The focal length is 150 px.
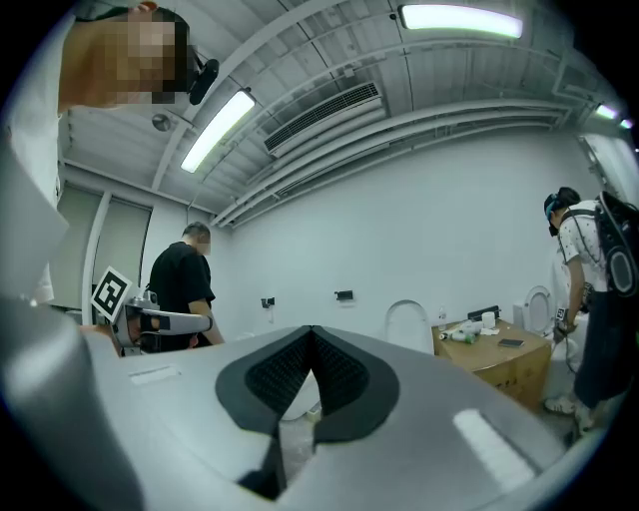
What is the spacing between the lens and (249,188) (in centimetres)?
211.2

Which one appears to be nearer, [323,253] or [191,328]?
[191,328]

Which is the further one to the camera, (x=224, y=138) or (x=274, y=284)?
(x=274, y=284)

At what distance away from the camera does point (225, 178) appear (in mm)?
1924

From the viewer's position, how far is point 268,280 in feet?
7.060

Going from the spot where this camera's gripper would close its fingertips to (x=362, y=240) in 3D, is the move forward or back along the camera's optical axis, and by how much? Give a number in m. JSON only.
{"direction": "forward", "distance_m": 1.419}

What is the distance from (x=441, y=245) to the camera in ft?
3.715

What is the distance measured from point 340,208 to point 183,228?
102.05 inches

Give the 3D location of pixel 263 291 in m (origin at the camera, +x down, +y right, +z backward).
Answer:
(0.577, -0.830, -2.179)

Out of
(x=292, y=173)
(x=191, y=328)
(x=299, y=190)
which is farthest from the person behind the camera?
(x=299, y=190)

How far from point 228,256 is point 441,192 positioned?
3336 mm

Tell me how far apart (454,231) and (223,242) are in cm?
343.4

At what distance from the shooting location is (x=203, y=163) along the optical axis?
1.548 meters

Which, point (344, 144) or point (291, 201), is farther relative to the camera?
point (291, 201)

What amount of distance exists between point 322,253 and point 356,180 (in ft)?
3.130

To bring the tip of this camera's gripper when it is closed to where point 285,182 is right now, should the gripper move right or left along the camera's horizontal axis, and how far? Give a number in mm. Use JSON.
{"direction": "left", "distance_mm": 401}

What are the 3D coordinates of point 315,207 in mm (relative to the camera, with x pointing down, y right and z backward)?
(-606, -36, -1894)

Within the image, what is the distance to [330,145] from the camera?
4.228ft

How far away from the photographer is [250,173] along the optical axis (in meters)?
1.953

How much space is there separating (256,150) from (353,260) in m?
1.793

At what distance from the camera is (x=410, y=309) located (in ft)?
3.345

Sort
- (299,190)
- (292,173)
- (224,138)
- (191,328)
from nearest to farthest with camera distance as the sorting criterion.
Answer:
(191,328)
(224,138)
(292,173)
(299,190)

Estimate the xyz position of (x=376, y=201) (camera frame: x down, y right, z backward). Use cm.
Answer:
(-56.4, 62.9, -149.8)

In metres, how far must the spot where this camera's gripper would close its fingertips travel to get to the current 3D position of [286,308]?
1.977

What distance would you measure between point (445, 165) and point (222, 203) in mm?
3346

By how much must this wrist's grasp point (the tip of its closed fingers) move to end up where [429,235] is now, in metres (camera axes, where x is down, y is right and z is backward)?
(-0.228, 1.037, -1.091)

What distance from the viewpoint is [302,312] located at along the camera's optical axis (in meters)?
1.785
